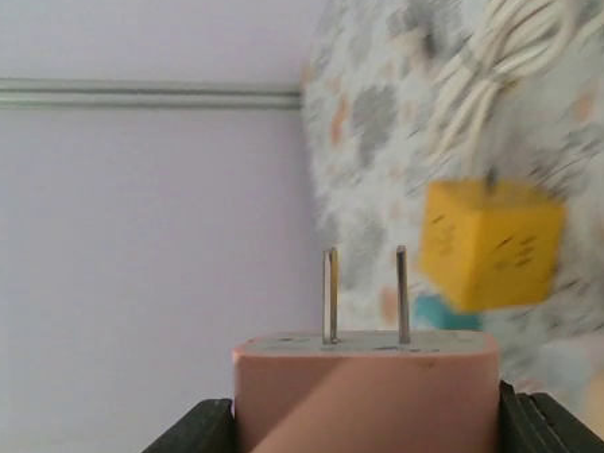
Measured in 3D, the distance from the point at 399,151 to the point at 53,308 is 485 millimetres.
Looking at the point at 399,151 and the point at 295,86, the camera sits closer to the point at 399,151.
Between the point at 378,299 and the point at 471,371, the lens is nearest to the point at 471,371.
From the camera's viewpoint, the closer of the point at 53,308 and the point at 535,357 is the point at 535,357.
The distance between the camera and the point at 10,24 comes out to 691 millimetres.
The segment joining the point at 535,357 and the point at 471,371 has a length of 280 millimetres.
